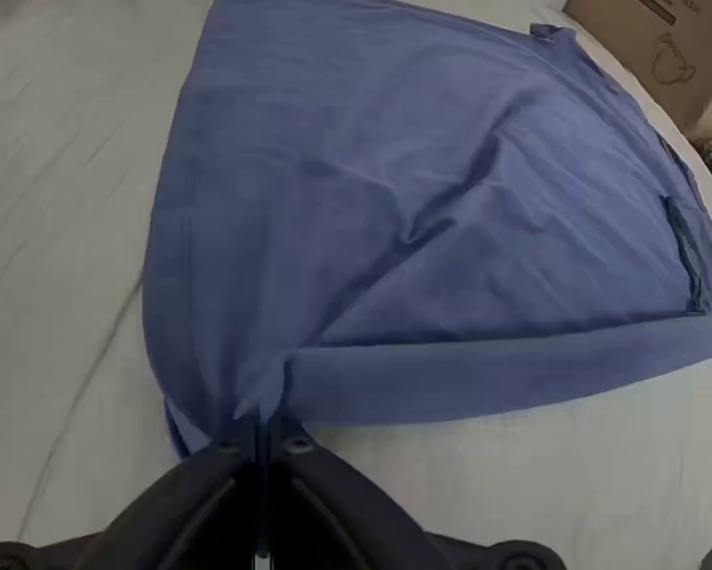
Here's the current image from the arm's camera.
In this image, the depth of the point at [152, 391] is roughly 12.2 centimeters.
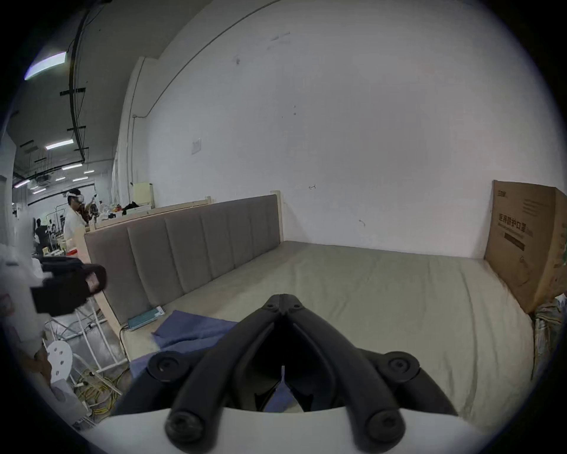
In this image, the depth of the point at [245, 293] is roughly 63.1 centimeters.
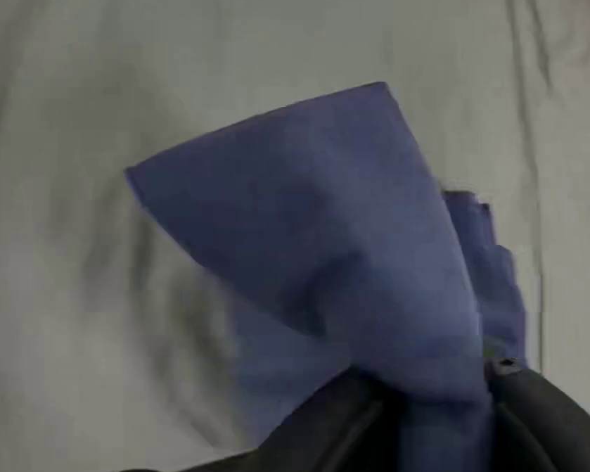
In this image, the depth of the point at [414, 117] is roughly 32.6 centimeters.
